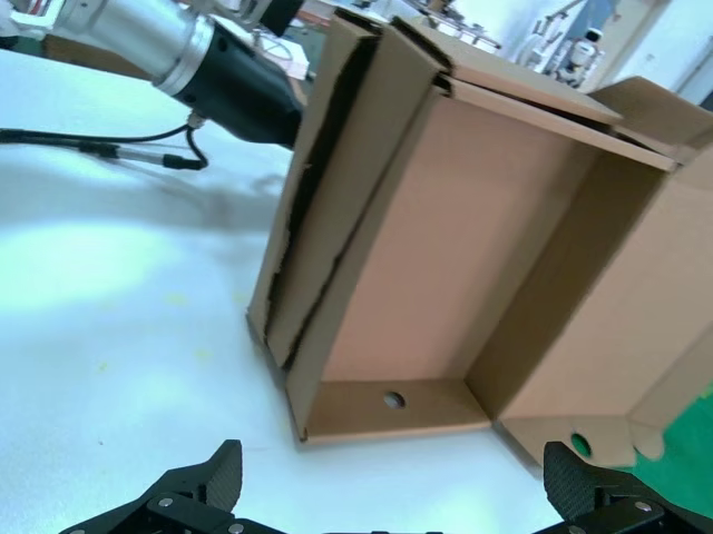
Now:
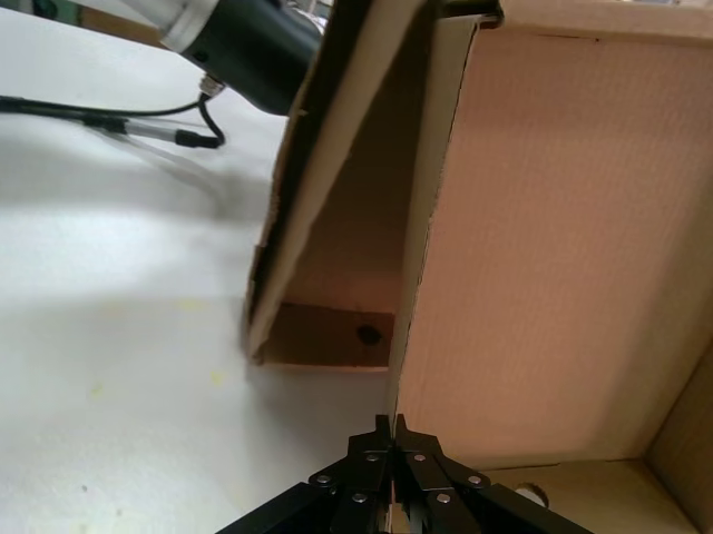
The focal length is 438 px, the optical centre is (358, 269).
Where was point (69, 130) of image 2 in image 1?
[65, 157]
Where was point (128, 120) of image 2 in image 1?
[119, 146]
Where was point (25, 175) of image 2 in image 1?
[31, 195]
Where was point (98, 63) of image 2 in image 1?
[88, 97]
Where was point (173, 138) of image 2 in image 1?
[161, 161]
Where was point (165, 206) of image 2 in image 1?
[157, 219]
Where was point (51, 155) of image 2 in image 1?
[53, 178]
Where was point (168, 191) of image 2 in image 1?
[159, 206]
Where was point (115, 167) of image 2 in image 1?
[110, 187]
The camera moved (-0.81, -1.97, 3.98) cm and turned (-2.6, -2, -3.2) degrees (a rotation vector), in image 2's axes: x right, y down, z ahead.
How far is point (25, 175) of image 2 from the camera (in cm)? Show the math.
Match in image 1: (31, 195)
Lens distortion: small
Corrected for the turn = (31, 195) rotated by (2.6, 2, 3.2) degrees = (56, 159)
Shift in x = 56 − 25 = 31 px
Pixels from centre = 56 − 358 = -302 px
Depth = (focal length × move right − pixels from centre × move ahead) ÷ shift = (438 × (-0.81) − (-302) × 3.98) ÷ 31 = (-354.78 − (-1201.96)) ÷ 31 = 847.18 ÷ 31 = 27.3 cm
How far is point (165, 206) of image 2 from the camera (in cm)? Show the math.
Match in image 1: (157, 219)
Lens distortion: small
Corrected for the turn = (157, 219) rotated by (2.6, 2, 3.2) degrees = (178, 189)
Shift in y = 189 − 206 = -17 px
Pixels from centre = 189 − 269 = -80 px
Depth = (focal length × move down − pixels from centre × move ahead) ÷ shift = (438 × (-1.97) − (-80) × 3.98) ÷ (-17) = (-862.86 − (-318.4)) ÷ (-17) = -544.46 ÷ (-17) = 32.0 cm
